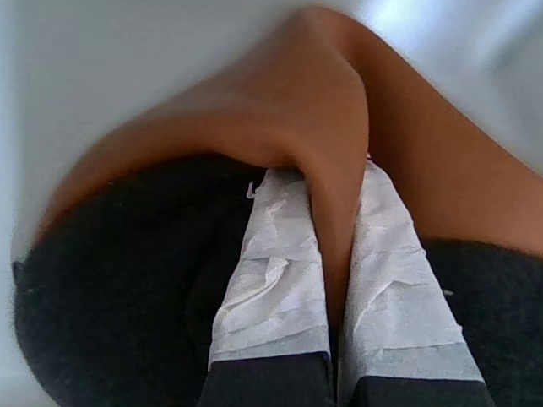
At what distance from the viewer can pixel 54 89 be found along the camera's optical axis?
0.544 metres

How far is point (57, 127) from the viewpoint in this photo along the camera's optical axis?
1.725 feet

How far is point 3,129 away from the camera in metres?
0.503

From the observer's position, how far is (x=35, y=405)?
41.5 centimetres

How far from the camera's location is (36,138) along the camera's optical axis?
0.513 metres

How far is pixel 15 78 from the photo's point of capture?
1.749 ft

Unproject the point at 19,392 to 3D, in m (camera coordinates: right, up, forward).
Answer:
(-0.191, -0.142, 0.415)

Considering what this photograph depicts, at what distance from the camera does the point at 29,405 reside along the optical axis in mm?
414

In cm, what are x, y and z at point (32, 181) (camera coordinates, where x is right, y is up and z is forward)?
(-21.4, 2.0, 49.0)

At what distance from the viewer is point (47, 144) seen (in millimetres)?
513

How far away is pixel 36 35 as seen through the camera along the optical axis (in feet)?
1.863
